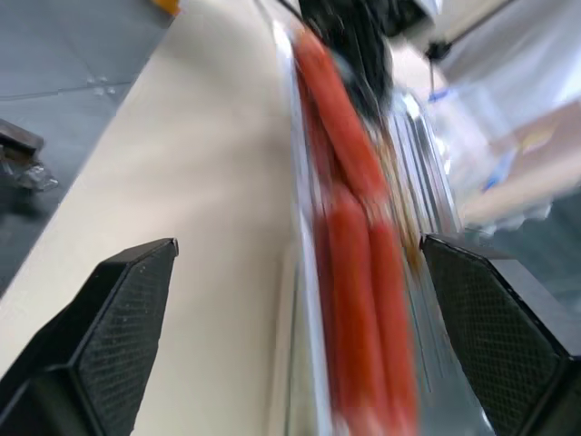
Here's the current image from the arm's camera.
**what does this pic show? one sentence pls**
A blurry wrist-camera view of two black gripper fingers on either side of a metal tray of reddish sausages on a pale surface.

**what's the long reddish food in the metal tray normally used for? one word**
Eating

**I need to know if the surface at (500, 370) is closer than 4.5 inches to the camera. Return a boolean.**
True

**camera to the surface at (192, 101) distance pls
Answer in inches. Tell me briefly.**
Depth: 11.2 inches.

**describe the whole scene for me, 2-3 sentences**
A shallow metal tray holding several reddish sausages sits on a pale surface, running up the middle of the view. Two dark textured gripper fingers come in from the left and right edges. The image is blurry, with a grey floor at the upper left and a black object near the far end of the tray.

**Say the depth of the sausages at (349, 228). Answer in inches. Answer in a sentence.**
Its depth is about 5.6 inches.

